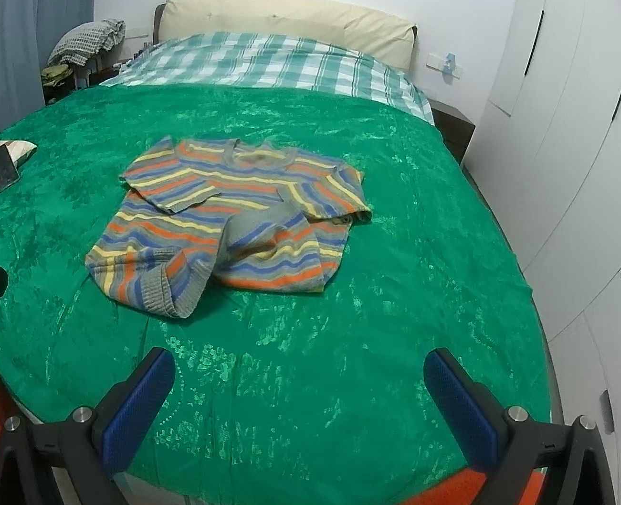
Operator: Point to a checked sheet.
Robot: column 275, row 63
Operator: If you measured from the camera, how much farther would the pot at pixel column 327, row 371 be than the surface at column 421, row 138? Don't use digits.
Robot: no pot in view
